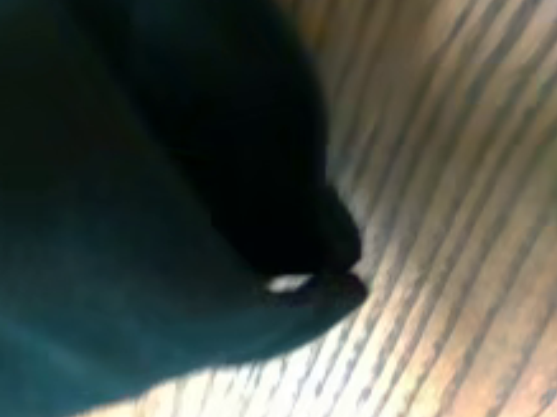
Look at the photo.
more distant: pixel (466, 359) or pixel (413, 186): pixel (466, 359)
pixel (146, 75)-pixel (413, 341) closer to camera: pixel (146, 75)
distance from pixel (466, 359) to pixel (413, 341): 1 cm
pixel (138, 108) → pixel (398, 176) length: 4 cm
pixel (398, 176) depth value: 12 cm
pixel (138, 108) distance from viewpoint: 10 cm
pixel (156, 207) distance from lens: 11 cm
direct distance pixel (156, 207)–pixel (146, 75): 2 cm
